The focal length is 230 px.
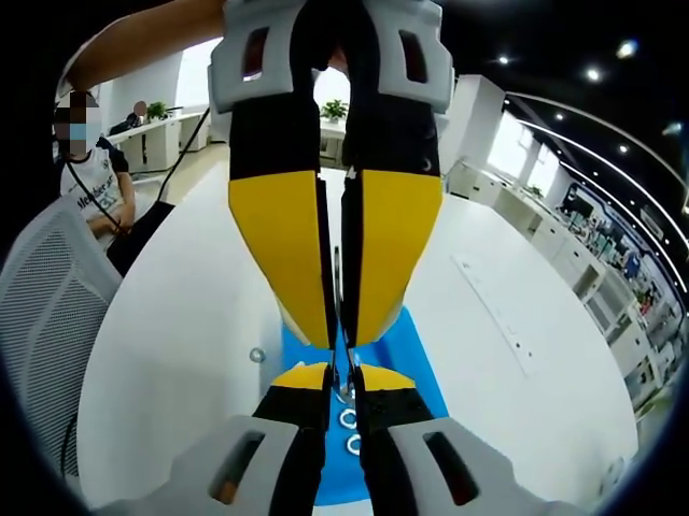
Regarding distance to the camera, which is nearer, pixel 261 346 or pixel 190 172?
pixel 261 346

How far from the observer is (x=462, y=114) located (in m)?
3.11

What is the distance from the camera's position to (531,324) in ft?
1.06

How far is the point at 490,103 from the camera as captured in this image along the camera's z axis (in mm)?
2839

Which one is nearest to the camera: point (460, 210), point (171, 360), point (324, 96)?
point (171, 360)

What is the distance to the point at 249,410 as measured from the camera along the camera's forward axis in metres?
0.15

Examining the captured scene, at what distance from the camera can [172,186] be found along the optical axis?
6.383ft

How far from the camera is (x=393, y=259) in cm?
5.5

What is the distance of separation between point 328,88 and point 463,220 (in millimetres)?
3591

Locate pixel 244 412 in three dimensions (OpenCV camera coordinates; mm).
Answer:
(-87, 129, 150)

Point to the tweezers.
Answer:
(337, 273)

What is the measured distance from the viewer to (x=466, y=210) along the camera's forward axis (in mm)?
752

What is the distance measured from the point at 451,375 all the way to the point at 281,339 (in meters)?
0.20

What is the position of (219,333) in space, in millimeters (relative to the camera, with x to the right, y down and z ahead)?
(-133, 74, 203)

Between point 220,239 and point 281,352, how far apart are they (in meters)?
0.22

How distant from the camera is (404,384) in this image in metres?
0.08

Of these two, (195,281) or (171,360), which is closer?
(171,360)

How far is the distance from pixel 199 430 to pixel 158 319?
13.4 centimetres
